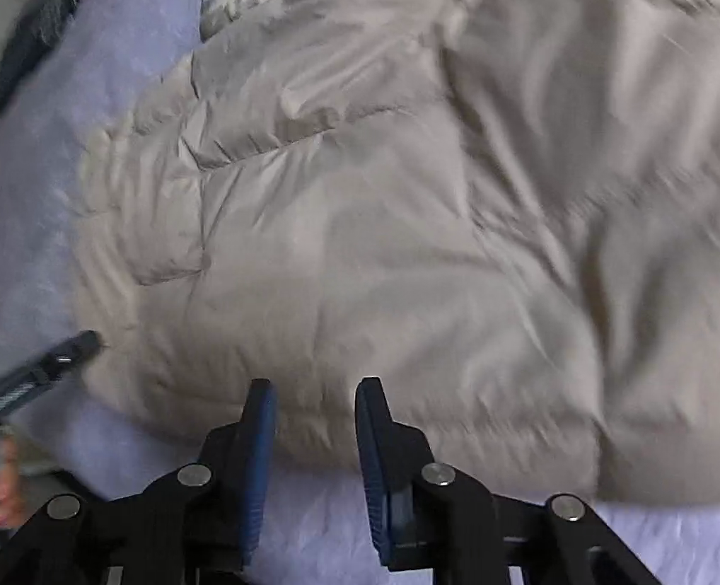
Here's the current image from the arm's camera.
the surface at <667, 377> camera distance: 135 millimeters
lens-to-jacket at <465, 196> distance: 184 millimeters
